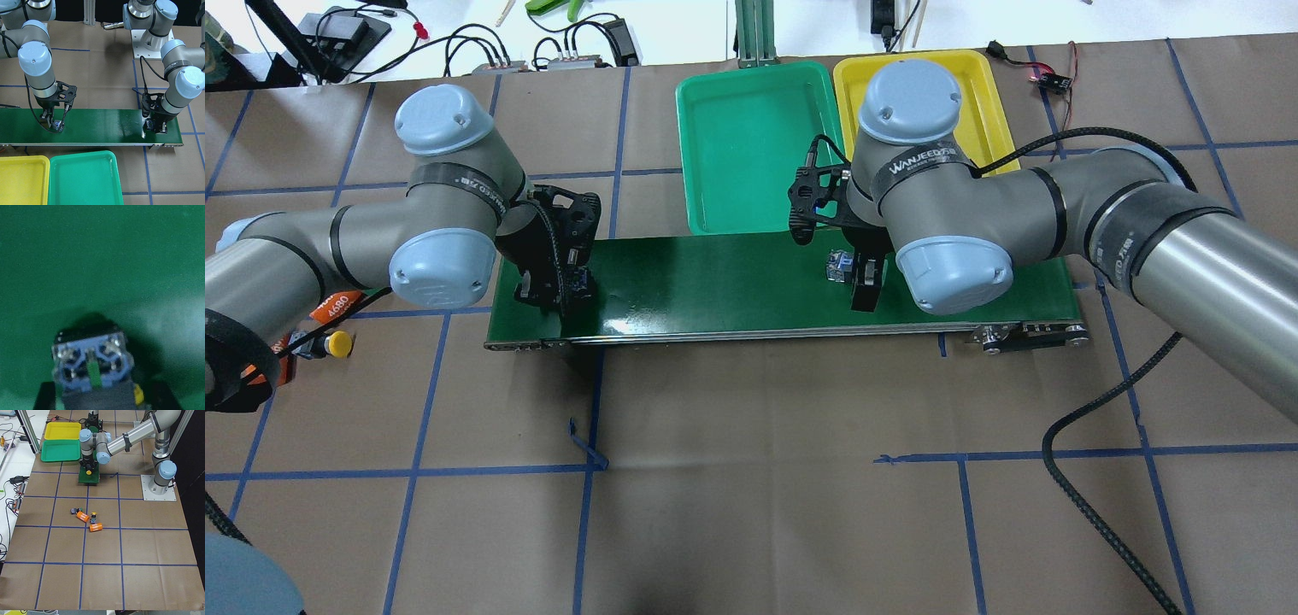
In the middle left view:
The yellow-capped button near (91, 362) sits 1.6 inches from the gripper's fingertips.
